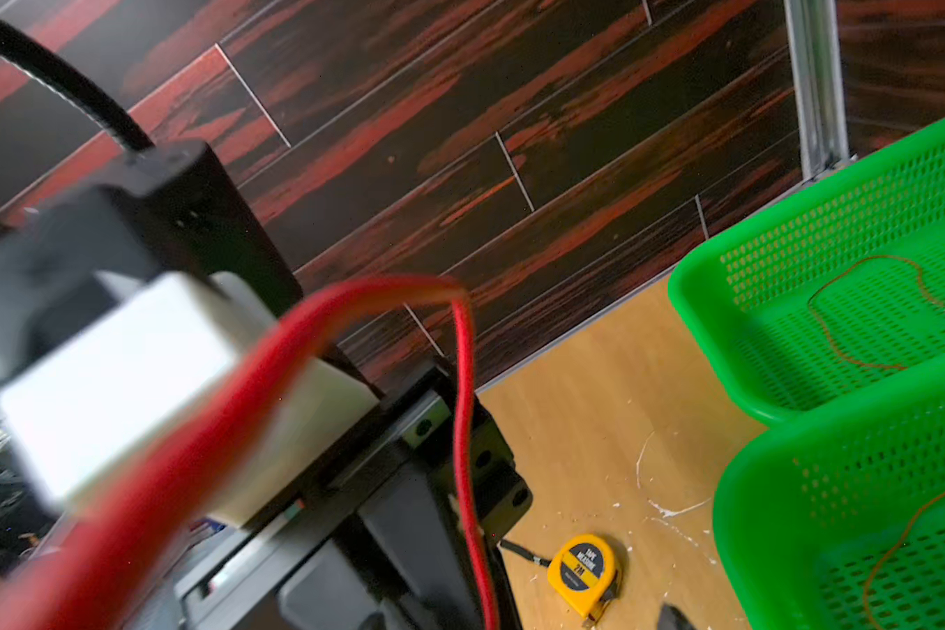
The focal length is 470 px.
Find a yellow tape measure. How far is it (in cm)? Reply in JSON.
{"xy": [583, 570], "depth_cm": 40.5}
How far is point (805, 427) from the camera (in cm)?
29.9
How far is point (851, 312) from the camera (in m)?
0.469
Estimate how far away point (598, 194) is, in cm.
68.8
